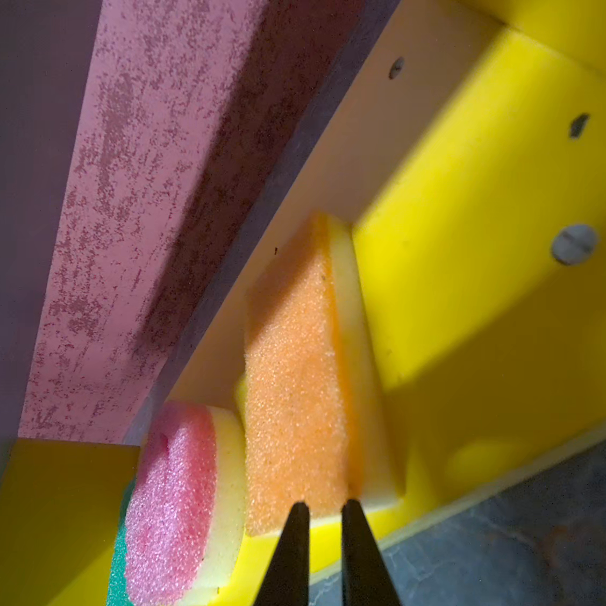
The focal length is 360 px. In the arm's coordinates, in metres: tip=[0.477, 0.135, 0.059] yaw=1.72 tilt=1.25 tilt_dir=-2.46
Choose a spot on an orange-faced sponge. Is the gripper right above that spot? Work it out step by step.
Orange-faced sponge: at (313, 418)
Going straight down, the gripper lands at: (408, 518)
Error right in the picture ≈ -0.020 m
Error up in the picture ≈ 0.029 m
Picture right, in the arm's axes = (cos(yaw), sin(yaw)) = (cos(1.72), sin(1.72)) = (-0.149, 0.989)
Picture up, in the arm's axes = (-sin(yaw), cos(yaw)) = (-0.989, -0.149)
Move = error right × picture right + error up × picture up = -0.020 × (-0.149, 0.989) + 0.029 × (-0.989, -0.149) = (-0.026, -0.024) m
New position = tip + move = (0.477, 0.135) + (-0.026, -0.024) = (0.451, 0.111) m
Distance to move = √((-0.026)² + (-0.024)²) = 0.035 m
Lined up (within 0.02 m)? 0.035 ≥ 0.02, so no
